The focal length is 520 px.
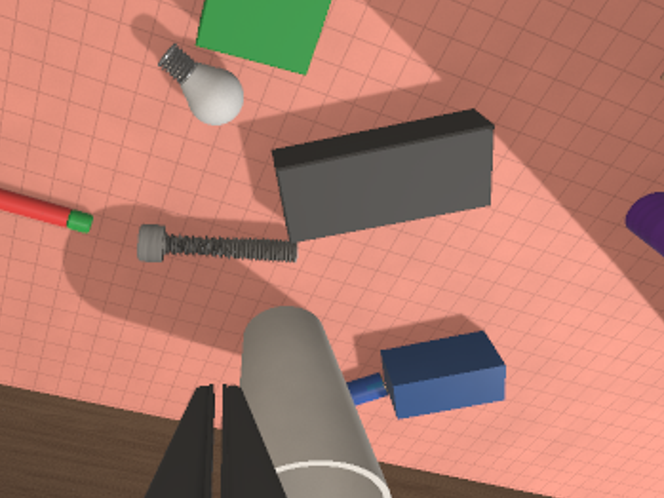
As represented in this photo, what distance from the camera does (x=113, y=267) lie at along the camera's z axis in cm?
25.9

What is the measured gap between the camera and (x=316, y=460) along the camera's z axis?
208 mm

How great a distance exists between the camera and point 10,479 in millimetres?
1635

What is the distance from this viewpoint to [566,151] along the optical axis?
10.67 inches

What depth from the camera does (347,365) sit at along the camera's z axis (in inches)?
13.01

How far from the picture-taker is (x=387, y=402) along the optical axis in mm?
356

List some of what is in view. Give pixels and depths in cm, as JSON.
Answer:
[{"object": "cup", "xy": [312, 428], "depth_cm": 22.1}, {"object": "bolt", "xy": [238, 246], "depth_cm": 25.2}, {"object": "bulb", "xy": [204, 88], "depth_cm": 19.6}, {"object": "block", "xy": [385, 175], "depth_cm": 23.3}]

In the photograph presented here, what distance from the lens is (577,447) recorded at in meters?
0.415
